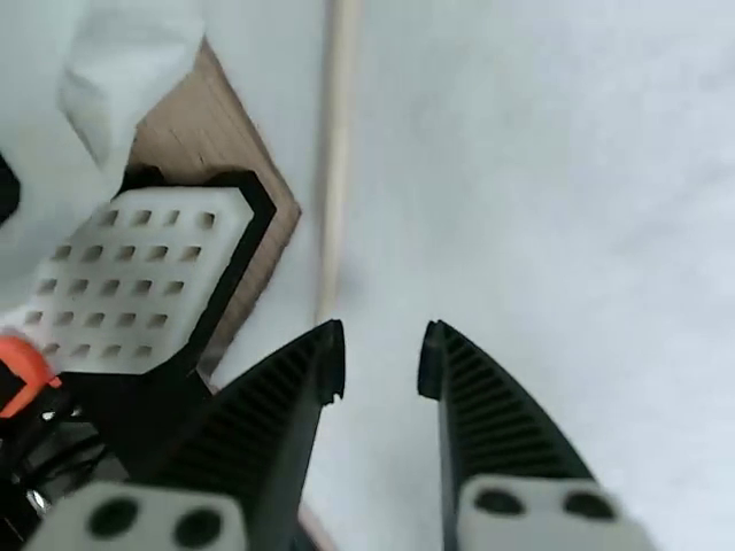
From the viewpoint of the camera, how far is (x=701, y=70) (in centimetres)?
13.9

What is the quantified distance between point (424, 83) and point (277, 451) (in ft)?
0.344

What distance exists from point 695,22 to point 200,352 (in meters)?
0.166

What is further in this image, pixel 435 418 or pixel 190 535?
pixel 435 418

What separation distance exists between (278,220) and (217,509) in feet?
0.317

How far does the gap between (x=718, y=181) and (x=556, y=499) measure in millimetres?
113

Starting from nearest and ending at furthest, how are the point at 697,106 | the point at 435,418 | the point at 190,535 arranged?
the point at 190,535
the point at 697,106
the point at 435,418

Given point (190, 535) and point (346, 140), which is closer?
point (190, 535)

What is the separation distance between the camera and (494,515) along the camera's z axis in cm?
7.4

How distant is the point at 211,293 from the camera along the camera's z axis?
148 mm

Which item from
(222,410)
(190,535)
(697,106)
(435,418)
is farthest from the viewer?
(435,418)

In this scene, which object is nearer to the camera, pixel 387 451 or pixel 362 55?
pixel 362 55

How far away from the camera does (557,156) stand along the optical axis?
0.146 meters

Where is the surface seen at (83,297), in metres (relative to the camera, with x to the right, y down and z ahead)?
(-0.084, 0.006, 0.148)

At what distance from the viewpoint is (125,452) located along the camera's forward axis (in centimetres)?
16.0

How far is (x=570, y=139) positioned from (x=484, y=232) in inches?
1.36

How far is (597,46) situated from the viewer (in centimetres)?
14.0

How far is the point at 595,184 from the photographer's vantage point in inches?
5.78

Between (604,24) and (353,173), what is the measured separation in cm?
7.8

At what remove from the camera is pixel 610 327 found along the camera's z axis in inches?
6.11

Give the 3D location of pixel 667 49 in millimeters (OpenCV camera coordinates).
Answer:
(77, -60, 138)

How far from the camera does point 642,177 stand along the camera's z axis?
146 mm

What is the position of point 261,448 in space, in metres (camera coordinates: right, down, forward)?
(-0.021, 0.030, 0.091)
